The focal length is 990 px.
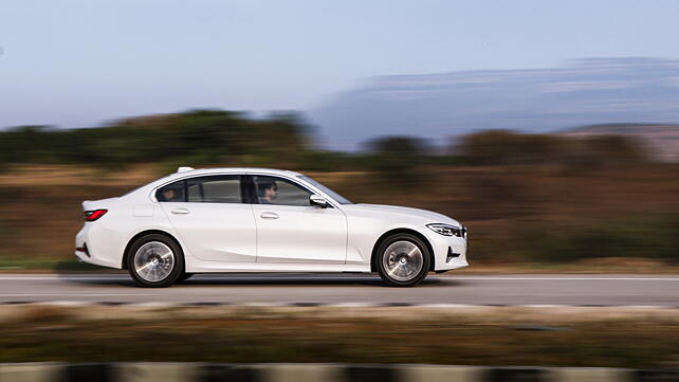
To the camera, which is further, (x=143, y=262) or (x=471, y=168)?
(x=471, y=168)

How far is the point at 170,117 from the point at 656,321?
812 inches

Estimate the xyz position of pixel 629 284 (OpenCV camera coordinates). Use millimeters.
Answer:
(3774, 1210, 12867)

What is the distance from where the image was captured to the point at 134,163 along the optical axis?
84.9 ft

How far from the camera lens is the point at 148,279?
12031 millimetres

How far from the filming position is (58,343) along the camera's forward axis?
7.60 metres

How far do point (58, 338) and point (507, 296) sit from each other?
5.34m

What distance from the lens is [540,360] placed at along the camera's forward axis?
6801 millimetres

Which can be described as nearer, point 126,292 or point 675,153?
point 126,292

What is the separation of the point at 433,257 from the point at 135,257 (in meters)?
3.61

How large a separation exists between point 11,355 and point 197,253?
16.1ft

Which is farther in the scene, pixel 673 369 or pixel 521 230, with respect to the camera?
pixel 521 230

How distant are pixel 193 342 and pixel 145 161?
19041 millimetres

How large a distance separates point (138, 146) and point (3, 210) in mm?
5177

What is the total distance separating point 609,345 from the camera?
742 cm

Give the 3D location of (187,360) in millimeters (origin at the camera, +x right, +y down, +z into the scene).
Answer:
(-1039, 1159, 6777)

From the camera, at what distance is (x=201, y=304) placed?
9.78m

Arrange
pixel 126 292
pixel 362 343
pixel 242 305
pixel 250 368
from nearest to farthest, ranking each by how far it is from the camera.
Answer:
pixel 250 368
pixel 362 343
pixel 242 305
pixel 126 292

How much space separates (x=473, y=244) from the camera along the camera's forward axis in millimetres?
17359

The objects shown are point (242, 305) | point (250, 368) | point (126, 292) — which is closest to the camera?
point (250, 368)

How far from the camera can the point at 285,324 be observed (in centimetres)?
857

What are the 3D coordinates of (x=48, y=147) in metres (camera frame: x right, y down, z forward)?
(-7.93, -1.18, 26.92)

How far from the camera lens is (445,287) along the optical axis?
1222 cm
